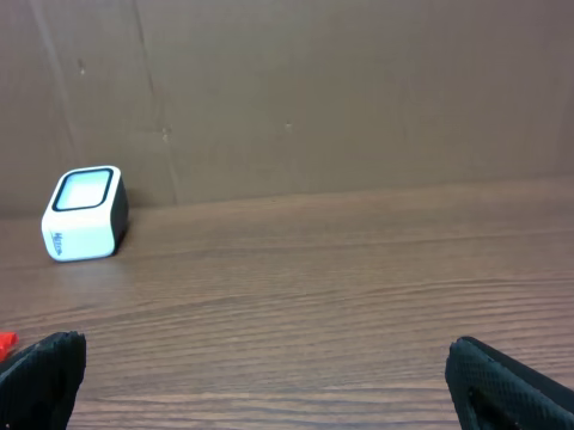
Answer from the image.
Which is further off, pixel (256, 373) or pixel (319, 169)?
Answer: Pixel (319, 169) is further.
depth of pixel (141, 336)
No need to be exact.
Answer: About 0.36 metres.
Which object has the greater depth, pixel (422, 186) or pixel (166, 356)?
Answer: Looks like pixel (422, 186).
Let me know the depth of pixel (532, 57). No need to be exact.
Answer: Pixel (532, 57) sits about 0.55 metres away.
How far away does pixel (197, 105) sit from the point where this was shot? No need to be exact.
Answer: Looks like 0.57 metres.
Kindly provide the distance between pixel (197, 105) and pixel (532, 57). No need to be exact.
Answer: Close to 0.48 metres.
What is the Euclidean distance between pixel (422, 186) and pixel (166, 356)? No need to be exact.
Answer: They're about 0.46 metres apart.
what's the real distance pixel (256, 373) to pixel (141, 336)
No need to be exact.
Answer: My estimate is 0.12 metres.
